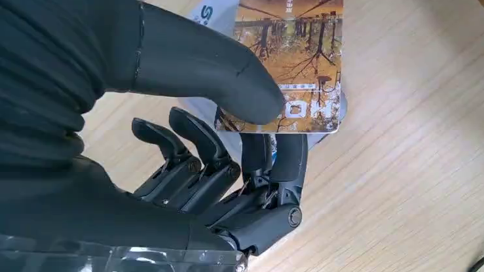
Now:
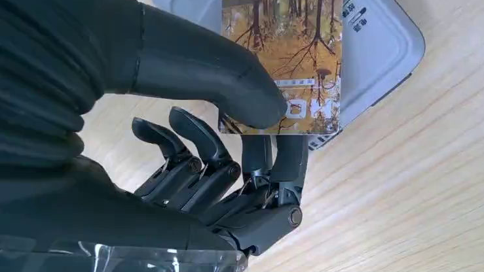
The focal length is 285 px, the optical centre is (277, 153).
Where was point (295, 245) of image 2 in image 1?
[263, 263]
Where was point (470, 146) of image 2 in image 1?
[381, 170]
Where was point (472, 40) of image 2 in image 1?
[373, 103]
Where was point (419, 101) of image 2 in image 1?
[347, 140]
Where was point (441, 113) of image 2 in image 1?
[361, 148]
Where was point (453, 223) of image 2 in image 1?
[378, 228]
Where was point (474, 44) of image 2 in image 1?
[375, 105]
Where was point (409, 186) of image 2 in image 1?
[346, 202]
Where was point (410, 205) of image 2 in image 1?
[348, 217]
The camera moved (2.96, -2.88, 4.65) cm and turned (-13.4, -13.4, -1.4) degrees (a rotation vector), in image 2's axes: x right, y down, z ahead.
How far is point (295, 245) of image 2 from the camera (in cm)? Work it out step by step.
Match in image 1: (263, 263)
Lens distortion: small
Without the rotation = (263, 263) rotated by (13.4, 13.4, 1.4) degrees = (328, 193)
Parallax in y = 193 - 245 = -52 px
Pixels from centre = 193 - 153 = 40 px
Depth = (focal length * move down - pixels from centre * move ahead) / parallax = (285 * (-2.88) - 40 * 4.65) / (-52) = (-820.8 - 186) / (-52) = -1006.8 / (-52) = 19.4 cm
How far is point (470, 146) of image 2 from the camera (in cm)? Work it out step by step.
Match in image 1: (381, 170)
Lens distortion: small
Without the rotation = (381, 170) rotated by (13.4, 13.4, 1.4) degrees = (468, 104)
Parallax in y = 104 - 146 = -42 px
Pixels from centre = 104 - 153 = -49 px
Depth = (focal length * move down - pixels from centre * move ahead) / parallax = (285 * (-2.88) - (-49) * 4.65) / (-42) = (-820.8 - (-227.85)) / (-42) = -592.95 / (-42) = 14.1 cm
